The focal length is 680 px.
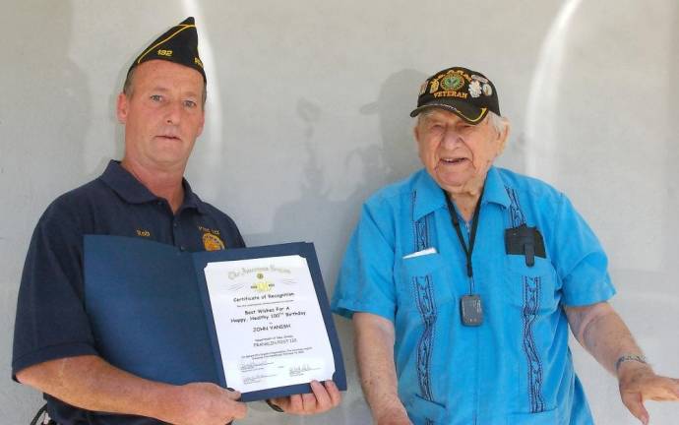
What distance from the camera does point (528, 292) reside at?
2.16m

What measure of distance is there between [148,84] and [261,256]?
621 mm

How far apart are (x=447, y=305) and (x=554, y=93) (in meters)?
1.15

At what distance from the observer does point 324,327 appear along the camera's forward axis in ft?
6.07

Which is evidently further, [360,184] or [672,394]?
[360,184]

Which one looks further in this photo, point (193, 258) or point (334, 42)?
point (334, 42)

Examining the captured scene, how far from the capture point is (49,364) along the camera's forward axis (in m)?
1.58

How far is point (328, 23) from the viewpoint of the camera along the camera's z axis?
2584 millimetres

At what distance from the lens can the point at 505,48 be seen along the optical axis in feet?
9.08

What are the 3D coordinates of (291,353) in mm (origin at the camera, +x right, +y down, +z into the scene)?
(-123, 365, 1771)

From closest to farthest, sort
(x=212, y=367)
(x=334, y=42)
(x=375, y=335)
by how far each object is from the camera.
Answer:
(x=212, y=367) < (x=375, y=335) < (x=334, y=42)

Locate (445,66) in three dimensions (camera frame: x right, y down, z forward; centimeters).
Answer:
(42, -58, 272)

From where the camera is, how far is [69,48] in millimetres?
2289

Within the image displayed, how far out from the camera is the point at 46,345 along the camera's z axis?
158 centimetres

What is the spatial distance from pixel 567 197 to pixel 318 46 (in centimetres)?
110

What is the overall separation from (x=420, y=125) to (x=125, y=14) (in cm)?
108

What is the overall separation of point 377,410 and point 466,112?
0.96m

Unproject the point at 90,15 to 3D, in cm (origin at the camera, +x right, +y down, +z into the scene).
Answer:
(-85, -67, 232)

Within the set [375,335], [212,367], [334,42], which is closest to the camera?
[212,367]

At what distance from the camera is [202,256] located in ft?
5.88

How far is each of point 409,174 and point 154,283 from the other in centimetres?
124

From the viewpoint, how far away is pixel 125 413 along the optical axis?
1.66 meters

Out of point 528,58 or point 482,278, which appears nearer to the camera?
point 482,278
